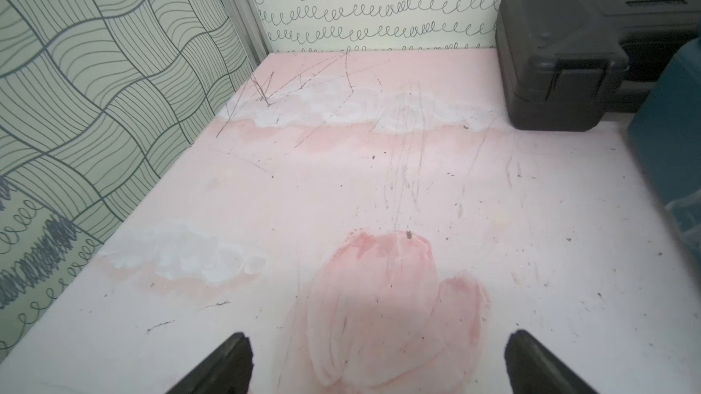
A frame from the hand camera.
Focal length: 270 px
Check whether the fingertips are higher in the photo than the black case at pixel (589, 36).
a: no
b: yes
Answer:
a
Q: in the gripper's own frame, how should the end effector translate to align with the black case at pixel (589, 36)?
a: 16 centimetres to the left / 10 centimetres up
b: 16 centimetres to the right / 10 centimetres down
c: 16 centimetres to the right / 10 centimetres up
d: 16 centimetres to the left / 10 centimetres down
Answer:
c
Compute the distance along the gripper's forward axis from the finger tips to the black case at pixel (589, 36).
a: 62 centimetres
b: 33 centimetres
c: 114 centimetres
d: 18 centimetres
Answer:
d
